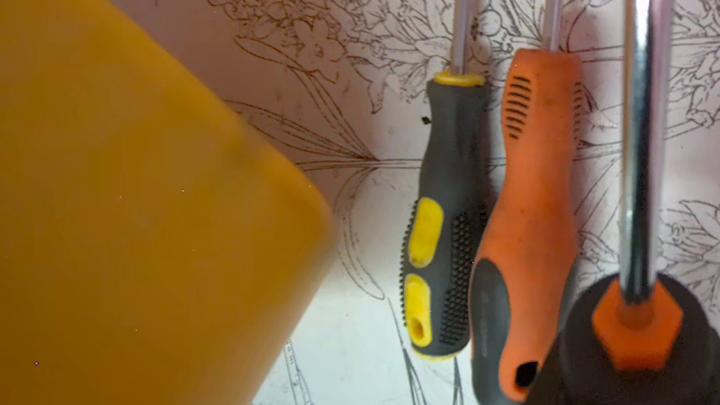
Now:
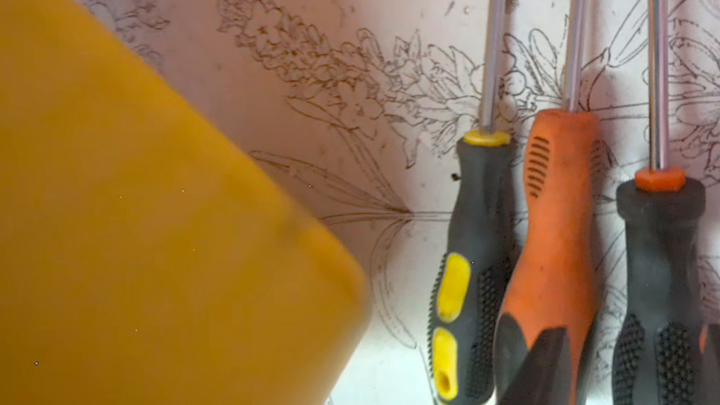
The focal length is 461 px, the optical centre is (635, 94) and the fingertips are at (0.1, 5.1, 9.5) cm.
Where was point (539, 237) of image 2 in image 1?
[518, 179]
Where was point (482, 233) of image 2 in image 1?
[456, 177]
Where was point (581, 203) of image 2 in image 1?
[563, 145]
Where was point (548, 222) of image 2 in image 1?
[529, 164]
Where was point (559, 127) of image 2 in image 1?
[541, 65]
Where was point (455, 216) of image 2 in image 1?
[427, 161]
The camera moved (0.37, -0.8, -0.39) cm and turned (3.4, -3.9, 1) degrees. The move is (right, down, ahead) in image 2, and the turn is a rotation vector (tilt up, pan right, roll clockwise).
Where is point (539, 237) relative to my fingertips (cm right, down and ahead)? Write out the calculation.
In image 1: (518, 179)
Lens distortion: small, but non-square pixels can throw off triangulation
Depth ≈ 13.0 cm
Right of the camera ≈ -2.7 cm
Down from the camera ≈ 3.8 cm
From the fingertips = (right, down, depth) - fingertips = (-2.7, 3.8, 13.0) - (0.1, 5.1, 9.5) = (-2.8, -1.3, 3.5) cm
Would closing now pinch that exact spot? no
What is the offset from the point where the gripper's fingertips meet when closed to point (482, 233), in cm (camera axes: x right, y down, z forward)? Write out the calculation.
In image 1: (456, 177)
Lens distortion: small, but non-square pixels can throw off triangulation
Depth ≈ 14.2 cm
Right of the camera ≈ -4.7 cm
Down from the camera ≈ 4.0 cm
From the fingertips = (right, down, depth) - fingertips = (-4.7, 4.0, 14.2) - (0.1, 5.1, 9.5) = (-4.8, -1.1, 4.7) cm
Would closing now pinch that exact spot? no
